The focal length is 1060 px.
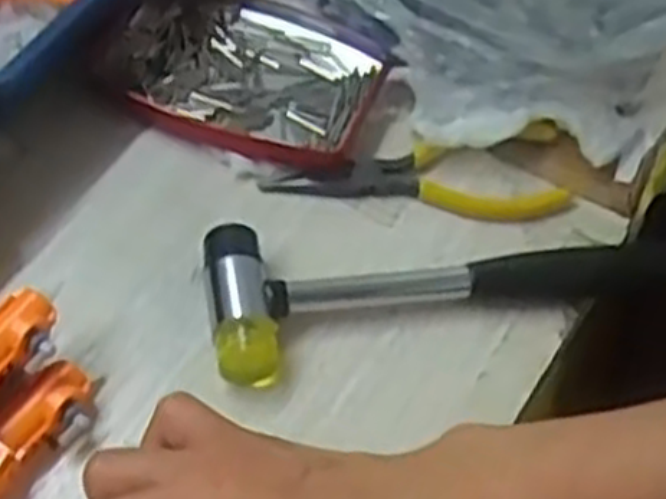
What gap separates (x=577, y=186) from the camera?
46.7cm

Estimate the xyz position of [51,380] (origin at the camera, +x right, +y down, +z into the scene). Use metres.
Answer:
(-0.103, 0.047, 0.377)

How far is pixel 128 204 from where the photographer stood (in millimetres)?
447

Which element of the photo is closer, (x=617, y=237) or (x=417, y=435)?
(x=417, y=435)

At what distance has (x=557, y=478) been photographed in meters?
0.304

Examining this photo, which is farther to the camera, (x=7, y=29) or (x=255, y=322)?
(x=7, y=29)

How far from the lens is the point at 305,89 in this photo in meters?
0.486

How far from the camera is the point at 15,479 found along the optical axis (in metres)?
0.362

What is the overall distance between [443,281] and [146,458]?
0.500 feet

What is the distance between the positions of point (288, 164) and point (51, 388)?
143 mm

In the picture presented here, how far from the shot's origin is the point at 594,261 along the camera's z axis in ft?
1.434

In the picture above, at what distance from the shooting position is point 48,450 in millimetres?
374

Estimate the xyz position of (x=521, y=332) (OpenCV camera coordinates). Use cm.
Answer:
(7.5, 3.3, 42.3)

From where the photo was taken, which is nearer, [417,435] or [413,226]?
[417,435]

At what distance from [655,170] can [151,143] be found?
216 millimetres

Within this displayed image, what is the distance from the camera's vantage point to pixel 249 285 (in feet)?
1.312

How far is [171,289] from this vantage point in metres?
0.424

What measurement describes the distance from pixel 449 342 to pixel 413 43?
133mm

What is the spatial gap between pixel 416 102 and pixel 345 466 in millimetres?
212

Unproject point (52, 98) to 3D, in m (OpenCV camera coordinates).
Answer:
(-0.121, -0.065, 0.457)
